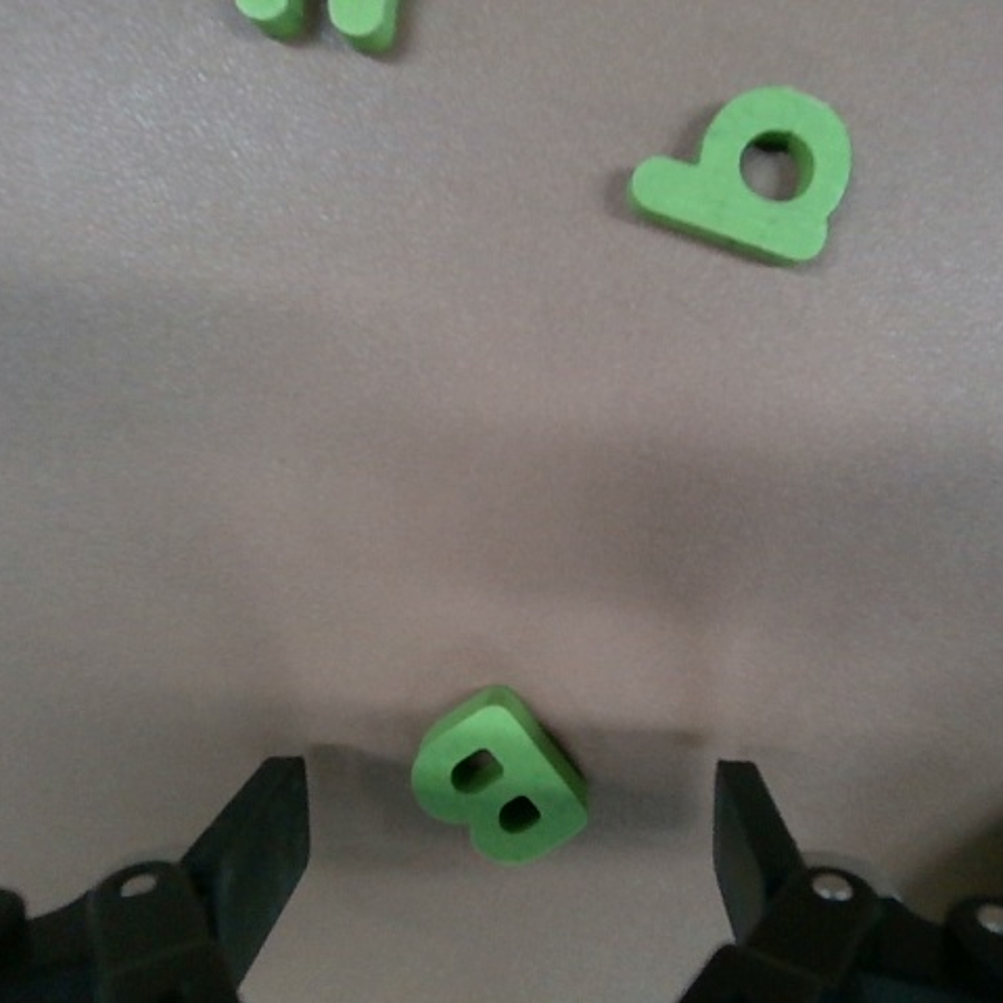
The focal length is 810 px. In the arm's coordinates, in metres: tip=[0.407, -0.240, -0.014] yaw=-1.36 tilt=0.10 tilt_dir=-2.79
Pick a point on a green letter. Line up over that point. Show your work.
Green letter: at (496, 778)
Spot straight below the gripper: (509, 816)
Gap right in the image ≈ -0.002 m
Gap up in the image ≈ 0.015 m
Image right, in the arm's axes = (cos(yaw), sin(yaw)) = (cos(-1.36), sin(-1.36)) = (0.209, -0.978)
Image up, in the arm's axes = (-sin(yaw), cos(yaw)) = (0.978, 0.209)
Move = gap right × image right + gap up × image up = -0.002 × (0.209, -0.978) + 0.015 × (0.978, 0.209) = (0.014, 0.005) m
New position = tip + move = (0.407, -0.240) + (0.014, 0.005) = (0.421, -0.235) m
Length of the move = √(0.014² + 0.005²) = 0.015 m
Lined up before the move (within 0.02 m)? 0.015 < 0.02, so yes
